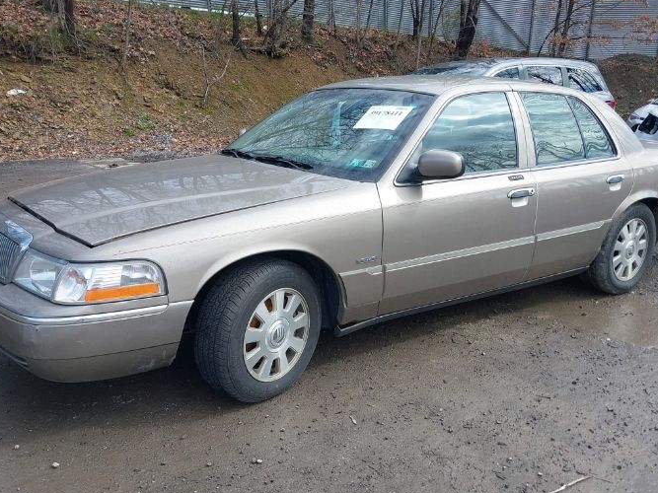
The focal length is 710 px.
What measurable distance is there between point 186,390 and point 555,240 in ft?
8.56

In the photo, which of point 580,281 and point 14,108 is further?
point 14,108

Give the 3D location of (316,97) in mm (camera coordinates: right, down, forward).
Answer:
(-90, -1035, 4915)

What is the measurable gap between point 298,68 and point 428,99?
14.5 meters

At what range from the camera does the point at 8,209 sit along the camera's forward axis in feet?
12.1

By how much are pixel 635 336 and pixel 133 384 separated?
323cm

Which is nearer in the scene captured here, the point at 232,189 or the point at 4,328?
the point at 4,328

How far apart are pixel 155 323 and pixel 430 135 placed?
1.96m

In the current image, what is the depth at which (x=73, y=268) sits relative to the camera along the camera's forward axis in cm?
303

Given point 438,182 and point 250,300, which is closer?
point 250,300

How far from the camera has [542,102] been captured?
4886 mm

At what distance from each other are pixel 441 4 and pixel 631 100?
22.2 feet

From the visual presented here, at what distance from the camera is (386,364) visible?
416 centimetres

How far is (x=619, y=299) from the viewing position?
5417 millimetres

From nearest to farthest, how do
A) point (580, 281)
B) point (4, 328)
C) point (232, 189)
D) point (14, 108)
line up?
point (4, 328) → point (232, 189) → point (580, 281) → point (14, 108)

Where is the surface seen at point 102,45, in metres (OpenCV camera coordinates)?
(-4.87, -4.30, 15.10)

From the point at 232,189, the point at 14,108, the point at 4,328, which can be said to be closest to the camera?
the point at 4,328

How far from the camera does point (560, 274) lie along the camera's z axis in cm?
502

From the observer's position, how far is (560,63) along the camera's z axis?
423 inches

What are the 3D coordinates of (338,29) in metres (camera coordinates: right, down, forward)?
(0.28, -6.31, 20.64)

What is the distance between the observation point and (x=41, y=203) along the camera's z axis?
3.63 meters

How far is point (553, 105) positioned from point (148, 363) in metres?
3.31

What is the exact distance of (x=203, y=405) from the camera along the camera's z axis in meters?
3.57
